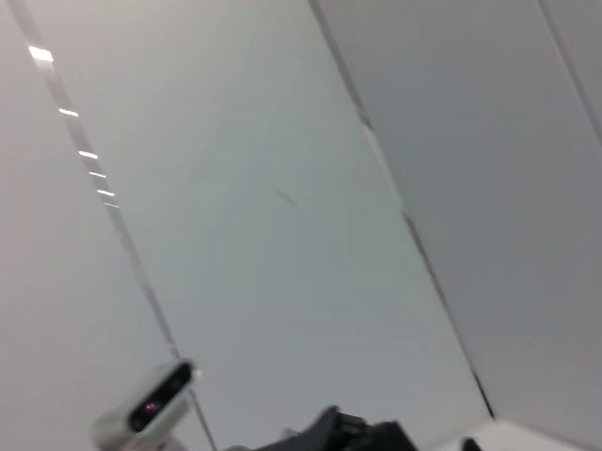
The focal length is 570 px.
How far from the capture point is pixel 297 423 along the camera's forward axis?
83.0 centimetres

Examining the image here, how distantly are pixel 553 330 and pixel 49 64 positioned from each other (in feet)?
2.42

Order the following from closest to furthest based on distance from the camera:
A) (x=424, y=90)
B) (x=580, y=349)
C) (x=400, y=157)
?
(x=580, y=349) < (x=424, y=90) < (x=400, y=157)

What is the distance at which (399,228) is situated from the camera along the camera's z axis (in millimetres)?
891

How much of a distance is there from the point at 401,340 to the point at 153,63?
551mm

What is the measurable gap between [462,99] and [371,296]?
13.25 inches

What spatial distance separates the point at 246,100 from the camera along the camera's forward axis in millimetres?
851

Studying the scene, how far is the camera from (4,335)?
0.75 m

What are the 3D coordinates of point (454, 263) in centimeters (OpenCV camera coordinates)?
(21.4, 5.3, 82.8)

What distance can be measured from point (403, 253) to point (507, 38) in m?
0.39

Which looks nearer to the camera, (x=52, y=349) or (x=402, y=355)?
(x=52, y=349)

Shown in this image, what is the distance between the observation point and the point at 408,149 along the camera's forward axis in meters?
0.82

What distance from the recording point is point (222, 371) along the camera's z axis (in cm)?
81.3

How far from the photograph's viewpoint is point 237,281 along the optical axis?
0.83 meters

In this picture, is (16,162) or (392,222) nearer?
(16,162)

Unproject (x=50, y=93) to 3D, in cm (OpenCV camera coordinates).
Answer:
(-35.1, -18.3, 78.6)

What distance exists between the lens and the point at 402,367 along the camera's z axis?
0.87 meters

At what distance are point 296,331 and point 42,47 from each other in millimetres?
532

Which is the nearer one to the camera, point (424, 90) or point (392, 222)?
point (424, 90)

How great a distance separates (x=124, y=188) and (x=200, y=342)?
242 mm

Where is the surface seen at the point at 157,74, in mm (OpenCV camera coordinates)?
(-215, -219, 823)

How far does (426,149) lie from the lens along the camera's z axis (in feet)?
2.56

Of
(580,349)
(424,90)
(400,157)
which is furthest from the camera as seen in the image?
(400,157)
